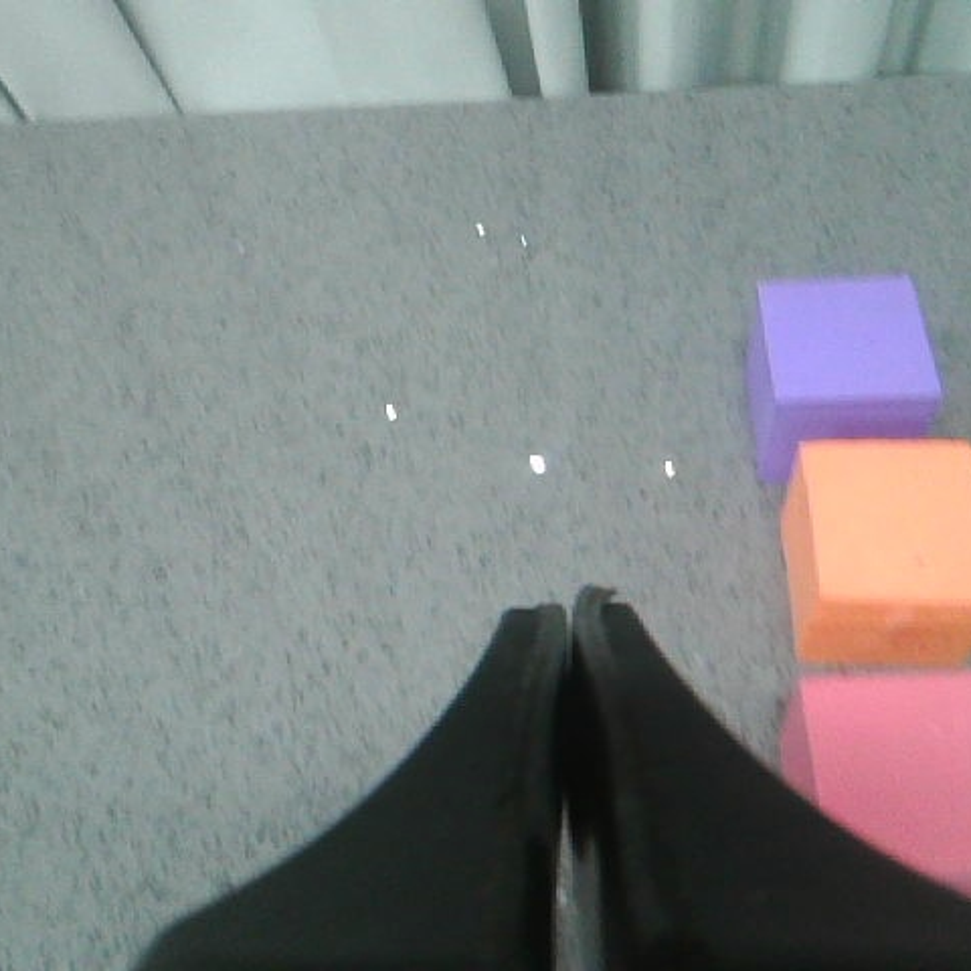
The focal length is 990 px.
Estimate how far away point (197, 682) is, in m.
0.385
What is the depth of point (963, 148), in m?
0.524
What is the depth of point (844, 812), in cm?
28.5
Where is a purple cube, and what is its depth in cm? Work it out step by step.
Location: (838, 355)
Edge pixels: (749, 385), (934, 362)
Size in pixels = sqrt((934 - 749)^2 + (385 - 362)^2) = 186 px
Actual size: about 7.3 cm
Distance from the camera = focal length * actual size / size in pixels = 990 * 7.3 / 186 = 38.9 cm
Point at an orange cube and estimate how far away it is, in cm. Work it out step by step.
Location: (889, 545)
Edge pixels: (892, 442), (892, 662)
Size in pixels = 662 - 442 = 220 px
Actual size: about 7.9 cm
Distance from the camera = focal length * actual size / size in pixels = 990 * 7.9 / 220 = 35.5 cm
